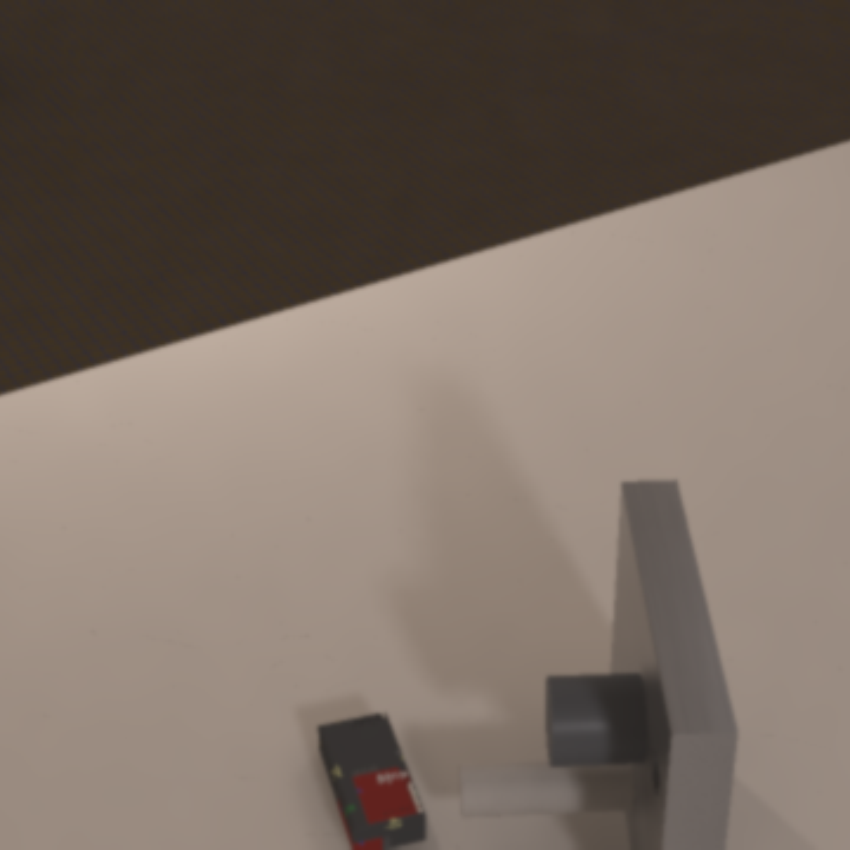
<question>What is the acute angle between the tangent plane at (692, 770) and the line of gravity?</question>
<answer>0°</answer>
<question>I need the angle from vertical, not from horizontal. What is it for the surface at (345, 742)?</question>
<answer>90°</answer>
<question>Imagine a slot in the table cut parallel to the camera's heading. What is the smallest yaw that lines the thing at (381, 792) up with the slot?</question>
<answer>15°</answer>
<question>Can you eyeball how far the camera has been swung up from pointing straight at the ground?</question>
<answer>56°</answer>
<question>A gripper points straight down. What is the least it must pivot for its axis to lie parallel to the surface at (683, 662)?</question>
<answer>90°</answer>
